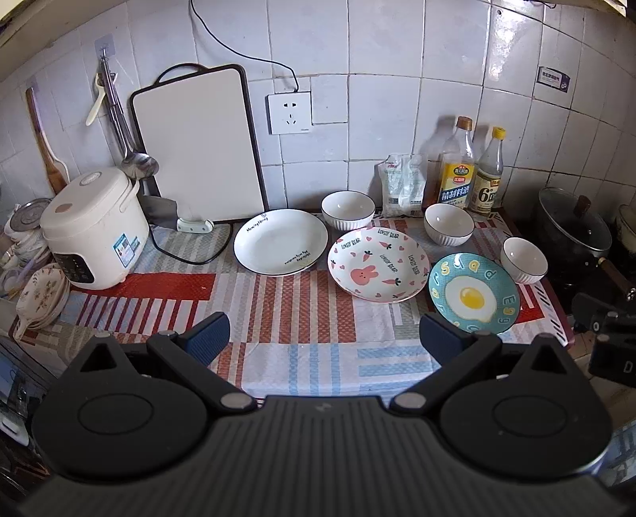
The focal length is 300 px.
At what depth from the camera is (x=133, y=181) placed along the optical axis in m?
0.591

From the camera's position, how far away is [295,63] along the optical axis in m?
0.498

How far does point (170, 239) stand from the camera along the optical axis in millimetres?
675

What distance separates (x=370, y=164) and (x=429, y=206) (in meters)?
0.167

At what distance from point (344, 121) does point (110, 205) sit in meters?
0.526

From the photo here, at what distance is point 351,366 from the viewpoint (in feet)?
1.454

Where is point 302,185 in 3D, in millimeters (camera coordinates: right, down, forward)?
(-43, -143, 700)

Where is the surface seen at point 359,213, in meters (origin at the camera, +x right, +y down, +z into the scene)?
(0.089, -0.072, 0.671)

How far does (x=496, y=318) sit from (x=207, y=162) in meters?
0.675

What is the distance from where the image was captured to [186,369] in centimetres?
7.1

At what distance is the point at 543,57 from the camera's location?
433 millimetres

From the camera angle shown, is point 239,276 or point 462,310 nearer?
point 462,310

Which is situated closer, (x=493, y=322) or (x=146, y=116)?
(x=493, y=322)

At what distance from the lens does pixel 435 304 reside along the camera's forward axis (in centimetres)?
49.0

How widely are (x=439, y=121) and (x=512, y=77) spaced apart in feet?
0.724

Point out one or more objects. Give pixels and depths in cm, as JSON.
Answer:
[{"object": "rice cooker", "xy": [92, 231], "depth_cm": 45.9}, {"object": "teal fried-egg plate", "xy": [474, 297], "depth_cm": 51.6}, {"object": "pink rabbit plate", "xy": [378, 264], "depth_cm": 59.5}, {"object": "white plate", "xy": [280, 242], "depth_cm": 65.4}, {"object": "cutting board", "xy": [196, 144], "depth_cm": 58.0}]

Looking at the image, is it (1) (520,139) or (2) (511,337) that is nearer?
(2) (511,337)

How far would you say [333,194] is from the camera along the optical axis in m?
0.681
